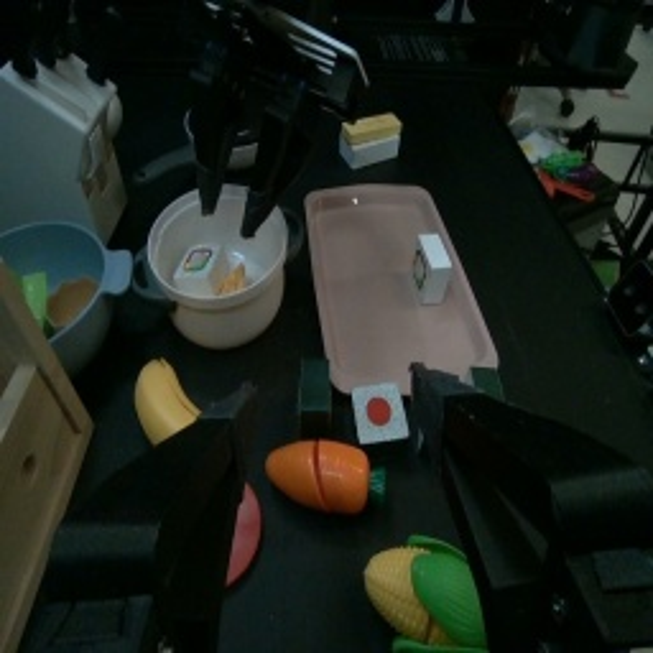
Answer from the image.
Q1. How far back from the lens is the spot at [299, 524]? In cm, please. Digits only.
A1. 28

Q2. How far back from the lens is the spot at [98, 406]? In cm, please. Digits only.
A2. 32

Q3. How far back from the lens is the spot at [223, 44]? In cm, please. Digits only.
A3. 26

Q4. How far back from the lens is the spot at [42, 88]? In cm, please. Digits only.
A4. 34

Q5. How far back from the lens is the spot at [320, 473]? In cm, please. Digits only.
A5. 27

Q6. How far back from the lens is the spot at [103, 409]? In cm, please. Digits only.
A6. 32

